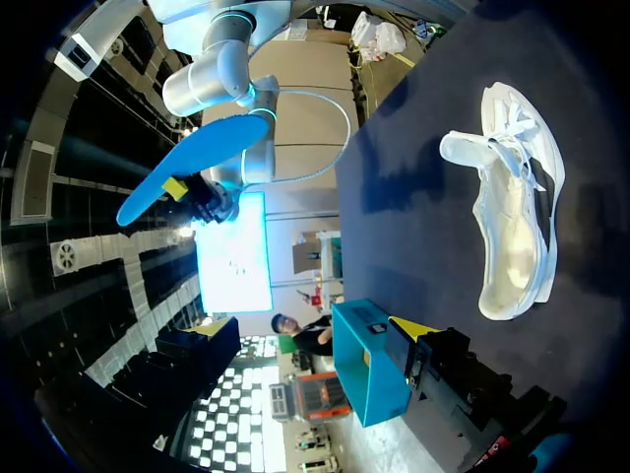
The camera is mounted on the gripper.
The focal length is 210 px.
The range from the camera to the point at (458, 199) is 11.9 inches.
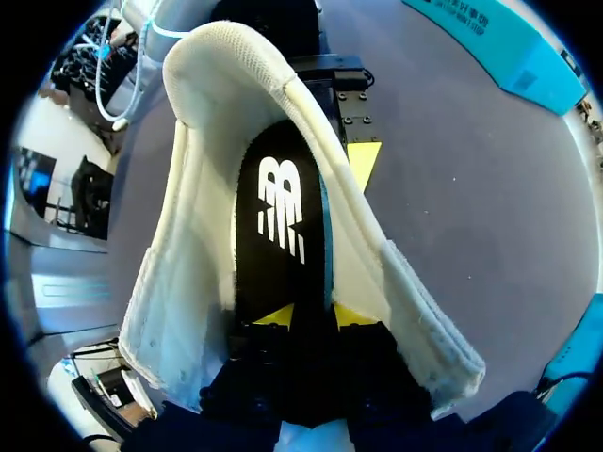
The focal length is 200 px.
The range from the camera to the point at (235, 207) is 4.6 inches.
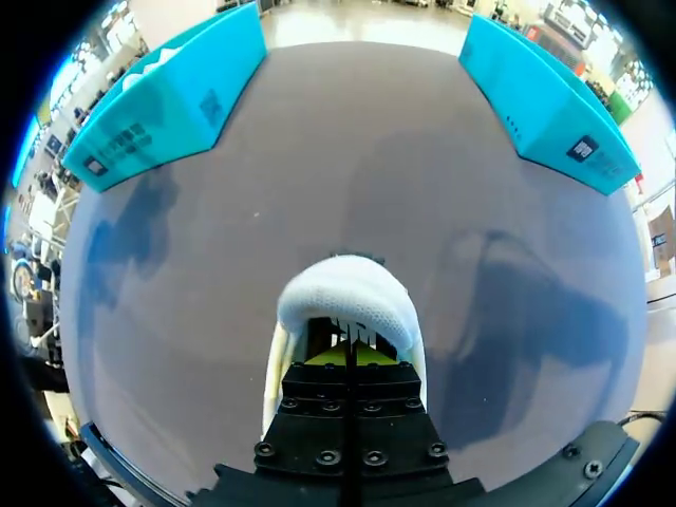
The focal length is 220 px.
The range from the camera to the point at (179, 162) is 8.3 inches.
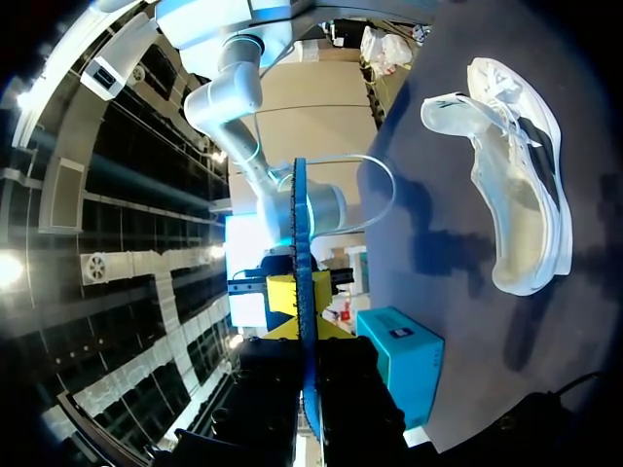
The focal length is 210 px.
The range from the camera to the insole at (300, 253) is 3.4 inches.
